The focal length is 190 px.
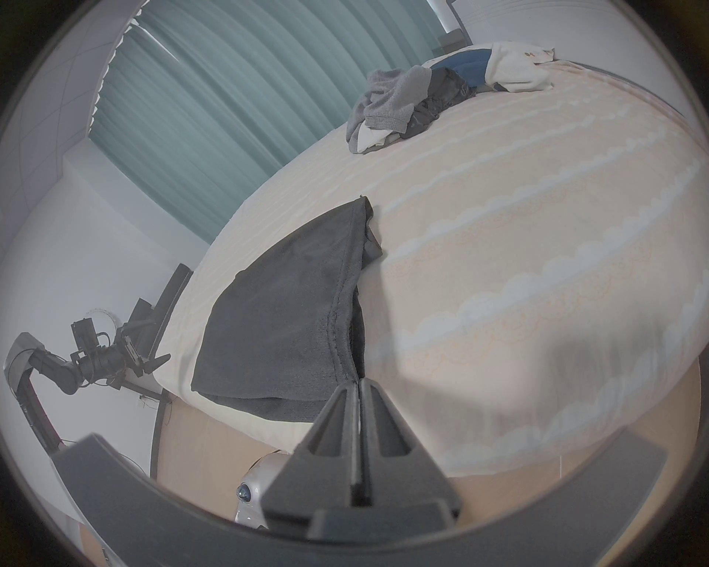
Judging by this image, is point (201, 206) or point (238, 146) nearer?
point (238, 146)

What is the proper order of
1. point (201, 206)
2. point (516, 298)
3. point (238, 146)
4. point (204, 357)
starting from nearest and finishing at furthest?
1. point (516, 298)
2. point (204, 357)
3. point (238, 146)
4. point (201, 206)

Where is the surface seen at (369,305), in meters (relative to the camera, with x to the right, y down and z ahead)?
(0.012, 0.016, 0.147)

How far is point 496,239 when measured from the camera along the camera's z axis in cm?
11.4

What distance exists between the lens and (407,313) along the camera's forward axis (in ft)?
0.412

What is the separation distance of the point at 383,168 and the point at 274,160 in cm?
168.1

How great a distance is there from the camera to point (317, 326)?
0.426ft

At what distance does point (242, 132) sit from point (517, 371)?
203.2 cm

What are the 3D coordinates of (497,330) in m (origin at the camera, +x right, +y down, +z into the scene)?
(0.078, 0.025, 0.088)

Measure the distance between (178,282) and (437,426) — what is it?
279.4cm

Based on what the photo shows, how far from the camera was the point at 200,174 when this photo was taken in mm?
1461

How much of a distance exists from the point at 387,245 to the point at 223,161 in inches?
82.27

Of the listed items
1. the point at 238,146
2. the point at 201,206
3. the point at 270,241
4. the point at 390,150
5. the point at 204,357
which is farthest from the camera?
the point at 201,206

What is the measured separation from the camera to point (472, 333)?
0.313 feet

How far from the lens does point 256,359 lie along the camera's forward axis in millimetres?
152

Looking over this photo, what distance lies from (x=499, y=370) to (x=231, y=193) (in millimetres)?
2335

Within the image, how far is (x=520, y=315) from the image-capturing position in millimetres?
84

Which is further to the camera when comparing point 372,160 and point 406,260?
point 372,160

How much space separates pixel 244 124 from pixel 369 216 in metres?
1.823

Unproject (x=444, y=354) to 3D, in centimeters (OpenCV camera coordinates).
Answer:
(5.1, 4.0, 9.9)

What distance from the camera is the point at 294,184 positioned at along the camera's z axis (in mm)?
570

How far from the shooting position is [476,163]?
0.165m
